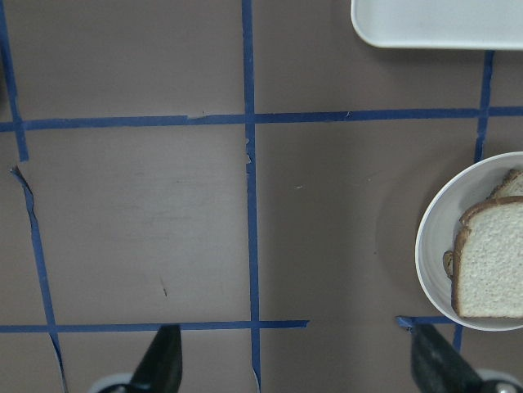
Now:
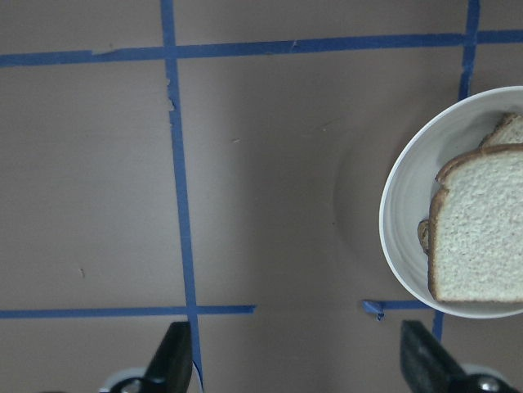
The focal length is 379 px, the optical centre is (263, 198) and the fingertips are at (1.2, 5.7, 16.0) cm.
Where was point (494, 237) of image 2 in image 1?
[506, 266]
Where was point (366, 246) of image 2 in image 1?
[401, 272]
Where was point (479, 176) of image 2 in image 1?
[494, 220]
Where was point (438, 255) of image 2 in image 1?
[461, 280]
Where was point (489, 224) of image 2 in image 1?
[502, 257]
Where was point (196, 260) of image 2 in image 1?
[261, 282]
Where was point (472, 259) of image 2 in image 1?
[488, 283]
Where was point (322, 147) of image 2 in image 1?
[367, 193]
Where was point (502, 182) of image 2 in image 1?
[512, 225]
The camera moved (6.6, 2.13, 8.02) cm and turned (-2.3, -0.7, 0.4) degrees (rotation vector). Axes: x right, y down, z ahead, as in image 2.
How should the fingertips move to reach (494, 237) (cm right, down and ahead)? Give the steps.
Same point in image 1: (506, 266)
Lens distortion: small
Corrected for the turn = (506, 266) rotated by (2.3, 0.7, -0.4) degrees = (511, 249)
Disparity in x = 511 - 494 = 17 px
Pixels from centre = 511 - 263 = 248 px
Depth = (focal length · move right - pixels from centre · move ahead) / disparity = (379 · 6.6 - 248 · 8.02) / 17 = (2501.4 - 1988.96) / 17 = 512.44 / 17 = 30.1 cm
Right of the camera = (x - centre x) · depth / focal length = (494 - 263) · 30.1 / 379 = 18.3 cm
Down from the camera = (y - centre y) · depth / focal length = (237 - 198) · 30.1 / 379 = 3.1 cm
Offset = (right, down, depth) - fingertips = (18.3, 3.1, 30.1) - (1.2, 5.7, 16.0) = (17.1, -2.6, 14.1) cm
Is that point where the fingertips would close? no
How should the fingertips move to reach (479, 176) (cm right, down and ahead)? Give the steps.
Same point in image 1: (494, 220)
Lens distortion: small
Corrected for the turn = (494, 220) rotated by (2.3, 0.7, -0.4) degrees = (500, 203)
Disparity in y = 203 - 176 = 27 px
Pixels from centre = 203 - 198 = 5 px
Depth = (focal length · move down - pixels from centre · move ahead) / disparity = (379 · 2.13 - 5 · 8.02) / 27 = (807.27 - 40.1) / 27 = 767.17 / 27 = 28.4 cm
Right of the camera = (x - centre x) · depth / focal length = (479 - 263) · 28.4 / 379 = 16.2 cm
Down from the camera = (y - centre y) · depth / focal length = (176 - 198) · 28.4 / 379 = -1.6 cm
Offset = (right, down, depth) - fingertips = (16.2, -1.6, 28.4) - (1.2, 5.7, 16.0) = (15.0, -7.3, 12.4) cm
Is that point where the fingertips would close? no
